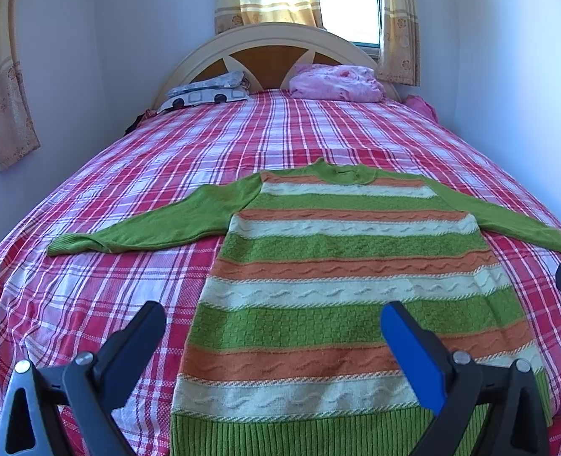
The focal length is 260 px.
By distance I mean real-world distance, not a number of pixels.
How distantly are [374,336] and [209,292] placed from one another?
0.603 ft

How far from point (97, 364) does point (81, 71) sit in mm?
2175

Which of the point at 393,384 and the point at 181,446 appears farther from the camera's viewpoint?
the point at 393,384

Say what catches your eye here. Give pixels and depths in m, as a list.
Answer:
- patterned pillow (209, 93): 1.399 m
- bunched pink blanket (334, 83): 1.305 m
- knitted sweater (347, 262): 0.306 m
- headboard (275, 43): 1.455 m

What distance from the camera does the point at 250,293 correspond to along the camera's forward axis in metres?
0.278

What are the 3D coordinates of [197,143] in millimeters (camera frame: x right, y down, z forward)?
(-261, -269, 758)

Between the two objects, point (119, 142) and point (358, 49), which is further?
point (358, 49)

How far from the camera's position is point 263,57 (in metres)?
1.521

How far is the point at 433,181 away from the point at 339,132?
0.380m

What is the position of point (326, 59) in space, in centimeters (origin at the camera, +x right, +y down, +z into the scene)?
(33.2, -118.0, 152.1)

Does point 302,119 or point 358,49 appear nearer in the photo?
point 302,119

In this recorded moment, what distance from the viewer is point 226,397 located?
0.611ft

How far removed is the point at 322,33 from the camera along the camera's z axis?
140.4cm

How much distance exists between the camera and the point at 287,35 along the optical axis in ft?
4.655

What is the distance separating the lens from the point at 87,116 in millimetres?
1400

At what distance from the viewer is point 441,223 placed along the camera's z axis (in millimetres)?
359

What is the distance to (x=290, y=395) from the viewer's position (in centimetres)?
18.6

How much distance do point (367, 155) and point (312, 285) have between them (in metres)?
0.442
